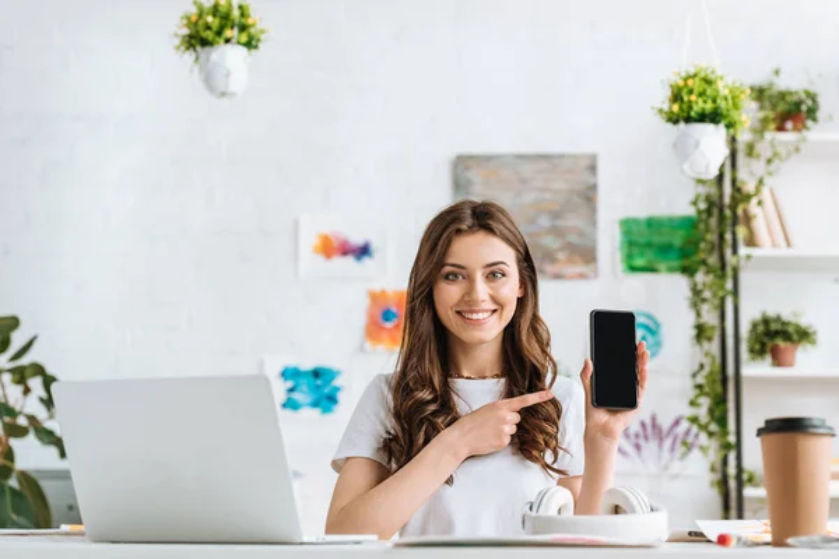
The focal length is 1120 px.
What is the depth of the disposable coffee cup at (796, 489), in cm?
120.7
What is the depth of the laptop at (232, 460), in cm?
118.8
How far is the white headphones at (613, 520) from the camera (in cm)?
120.9
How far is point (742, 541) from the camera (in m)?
1.21
